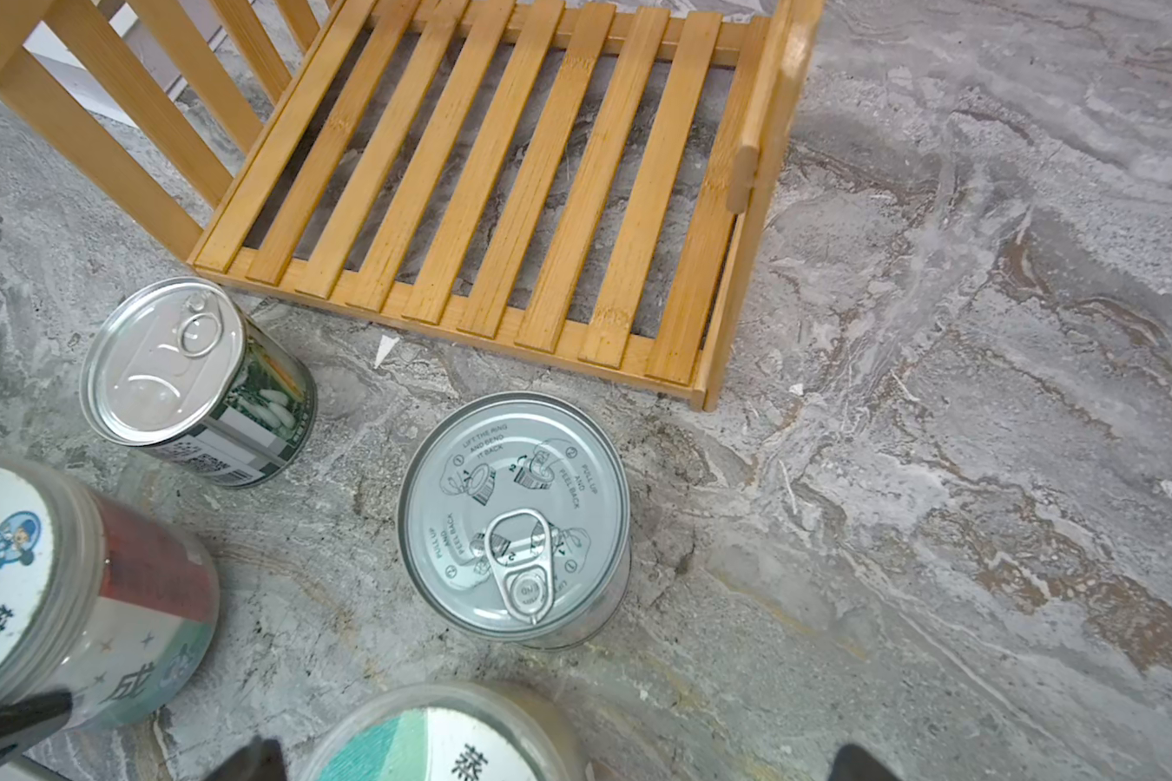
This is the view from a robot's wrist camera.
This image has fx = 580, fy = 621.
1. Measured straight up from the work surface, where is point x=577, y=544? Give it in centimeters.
It's 8.0 cm up.
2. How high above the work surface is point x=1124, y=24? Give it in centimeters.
It's 0.0 cm up.
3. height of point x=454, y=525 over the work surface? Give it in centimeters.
It's 8.0 cm up.
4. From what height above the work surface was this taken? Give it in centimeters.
The camera is at 25.8 cm.
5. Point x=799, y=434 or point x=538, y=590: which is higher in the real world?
It's point x=538, y=590.
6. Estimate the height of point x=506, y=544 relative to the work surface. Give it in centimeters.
It's 8.0 cm up.
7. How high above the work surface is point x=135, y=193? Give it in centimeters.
It's 6.3 cm up.
